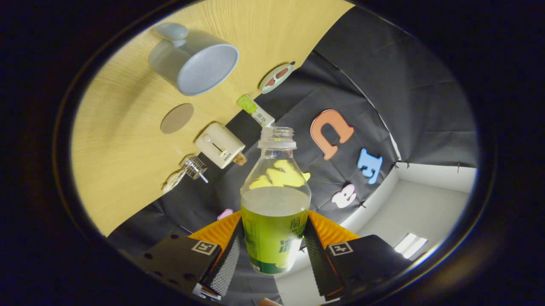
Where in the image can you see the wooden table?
(127, 140)

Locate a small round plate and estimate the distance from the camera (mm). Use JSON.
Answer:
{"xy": [276, 77], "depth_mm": 513}

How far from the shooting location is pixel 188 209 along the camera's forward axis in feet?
2.559

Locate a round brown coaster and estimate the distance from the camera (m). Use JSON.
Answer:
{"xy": [176, 117], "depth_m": 0.285}

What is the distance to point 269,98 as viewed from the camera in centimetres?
70.4

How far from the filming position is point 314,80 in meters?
0.702

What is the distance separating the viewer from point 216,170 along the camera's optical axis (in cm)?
76.0

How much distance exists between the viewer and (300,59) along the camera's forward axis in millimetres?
546

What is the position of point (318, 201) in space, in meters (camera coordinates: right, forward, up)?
(0.324, 0.965, -0.401)

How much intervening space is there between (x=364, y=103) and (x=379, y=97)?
0.466 feet

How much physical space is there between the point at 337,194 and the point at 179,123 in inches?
43.89

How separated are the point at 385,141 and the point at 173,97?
1.400m

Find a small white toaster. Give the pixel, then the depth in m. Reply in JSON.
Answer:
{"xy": [220, 145], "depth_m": 0.467}

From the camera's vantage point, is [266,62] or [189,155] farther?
[189,155]

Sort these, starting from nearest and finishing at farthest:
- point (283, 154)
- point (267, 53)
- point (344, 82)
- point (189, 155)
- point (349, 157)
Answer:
point (283, 154) → point (267, 53) → point (189, 155) → point (344, 82) → point (349, 157)

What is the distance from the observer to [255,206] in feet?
0.298

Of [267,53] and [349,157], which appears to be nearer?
[267,53]

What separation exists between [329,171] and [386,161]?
694 millimetres

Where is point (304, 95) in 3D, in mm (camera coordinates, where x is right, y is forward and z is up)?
(166, 726, 405)

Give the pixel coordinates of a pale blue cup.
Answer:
(197,63)

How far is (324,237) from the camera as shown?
0.078 m

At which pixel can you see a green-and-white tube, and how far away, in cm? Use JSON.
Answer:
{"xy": [255, 110], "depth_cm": 49.2}

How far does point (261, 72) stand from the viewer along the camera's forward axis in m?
0.434
